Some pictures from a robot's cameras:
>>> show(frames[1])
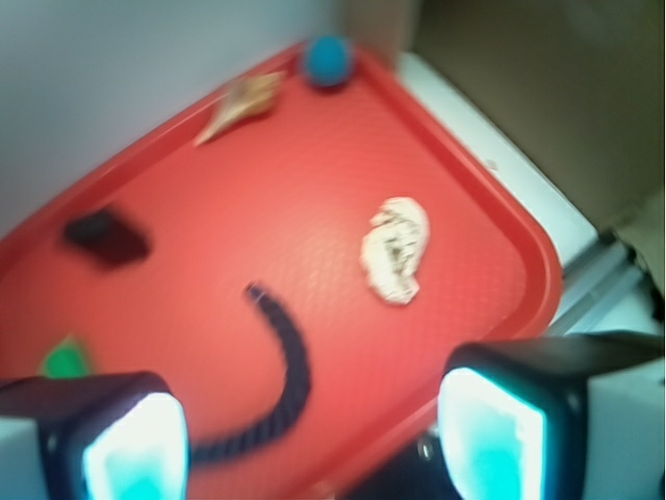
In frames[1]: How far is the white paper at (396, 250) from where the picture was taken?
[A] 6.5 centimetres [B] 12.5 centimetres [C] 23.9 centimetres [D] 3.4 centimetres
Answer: C
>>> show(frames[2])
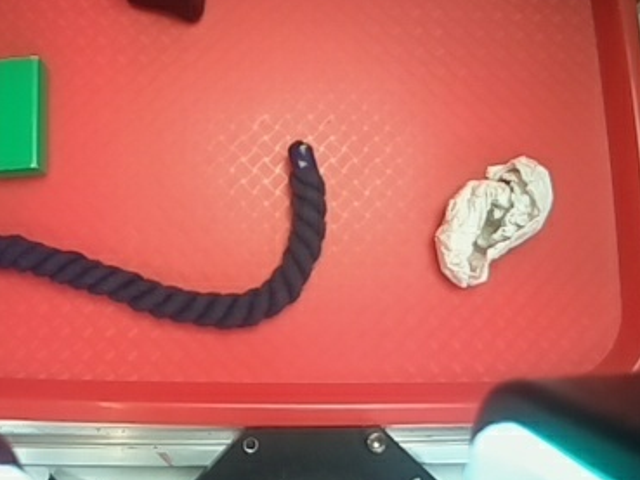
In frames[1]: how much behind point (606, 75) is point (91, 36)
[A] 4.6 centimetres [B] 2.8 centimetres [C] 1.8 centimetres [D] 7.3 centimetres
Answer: B
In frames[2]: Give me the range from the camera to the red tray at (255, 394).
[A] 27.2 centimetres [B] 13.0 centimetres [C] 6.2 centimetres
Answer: A
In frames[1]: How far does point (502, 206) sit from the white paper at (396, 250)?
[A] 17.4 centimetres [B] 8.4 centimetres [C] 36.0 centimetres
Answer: B
